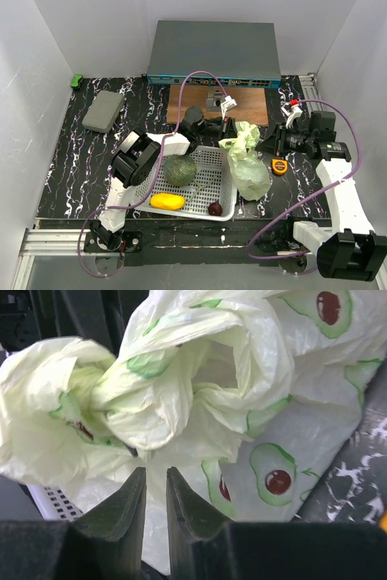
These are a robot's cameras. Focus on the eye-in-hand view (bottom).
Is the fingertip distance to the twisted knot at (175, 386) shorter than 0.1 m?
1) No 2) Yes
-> 2) Yes
